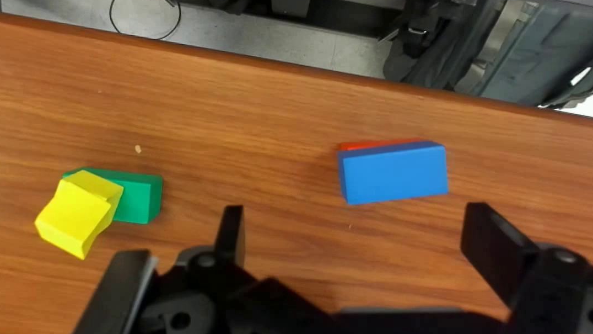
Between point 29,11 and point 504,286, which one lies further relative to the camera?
point 29,11

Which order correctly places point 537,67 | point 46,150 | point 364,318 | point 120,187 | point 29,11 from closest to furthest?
point 364,318, point 120,187, point 46,150, point 537,67, point 29,11

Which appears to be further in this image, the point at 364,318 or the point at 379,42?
the point at 379,42

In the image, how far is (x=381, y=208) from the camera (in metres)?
0.304

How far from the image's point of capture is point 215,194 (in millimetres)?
301

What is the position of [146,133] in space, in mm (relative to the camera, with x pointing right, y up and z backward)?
(-110, 25, -294)

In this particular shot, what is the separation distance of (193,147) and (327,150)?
9.8cm

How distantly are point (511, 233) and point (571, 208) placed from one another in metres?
0.221

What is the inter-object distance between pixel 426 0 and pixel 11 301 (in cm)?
41.9

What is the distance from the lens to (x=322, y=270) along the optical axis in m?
0.310

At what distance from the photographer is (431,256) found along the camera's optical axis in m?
0.309

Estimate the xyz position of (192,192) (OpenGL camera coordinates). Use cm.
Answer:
(-7.8, -1.9, -30.0)

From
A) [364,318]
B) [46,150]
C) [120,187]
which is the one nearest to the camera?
[364,318]

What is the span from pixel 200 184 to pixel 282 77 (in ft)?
0.326

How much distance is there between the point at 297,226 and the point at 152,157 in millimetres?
119

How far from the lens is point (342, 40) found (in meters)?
1.051

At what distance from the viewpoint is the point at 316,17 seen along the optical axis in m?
1.030

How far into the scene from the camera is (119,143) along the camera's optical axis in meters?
0.295

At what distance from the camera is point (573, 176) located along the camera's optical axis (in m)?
0.304

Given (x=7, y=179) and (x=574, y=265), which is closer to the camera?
(x=574, y=265)

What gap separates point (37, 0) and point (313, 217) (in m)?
1.068

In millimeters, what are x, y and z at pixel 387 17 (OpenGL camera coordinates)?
(231, 379, -1039)

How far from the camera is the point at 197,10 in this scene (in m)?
1.027
